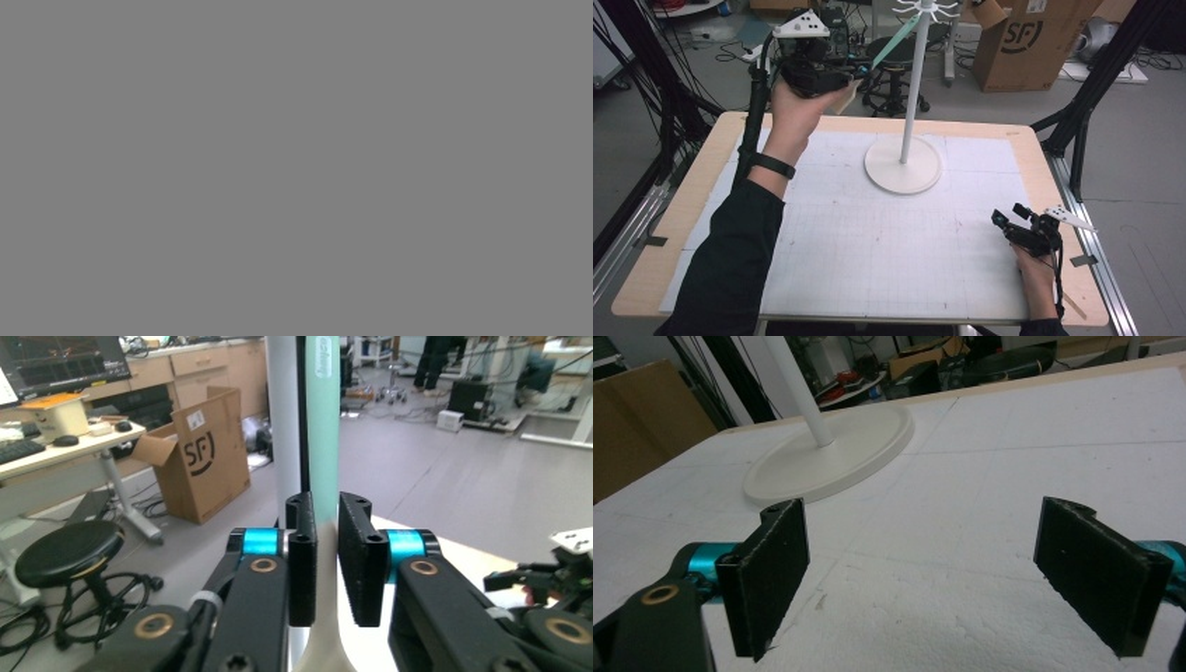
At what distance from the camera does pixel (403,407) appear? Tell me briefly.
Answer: Maybe 385 cm.
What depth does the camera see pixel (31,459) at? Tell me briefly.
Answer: 114 cm from the camera.
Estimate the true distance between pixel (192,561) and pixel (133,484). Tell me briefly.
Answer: Roughly 116 cm.
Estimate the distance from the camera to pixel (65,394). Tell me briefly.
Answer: Around 140 cm.
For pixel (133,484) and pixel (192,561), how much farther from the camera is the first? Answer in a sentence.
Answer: It's 79 cm farther away.
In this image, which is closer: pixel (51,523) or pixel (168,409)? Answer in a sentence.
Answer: Pixel (51,523) is nearer the lens.
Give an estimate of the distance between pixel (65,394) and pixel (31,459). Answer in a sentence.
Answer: My estimate is 43 cm.
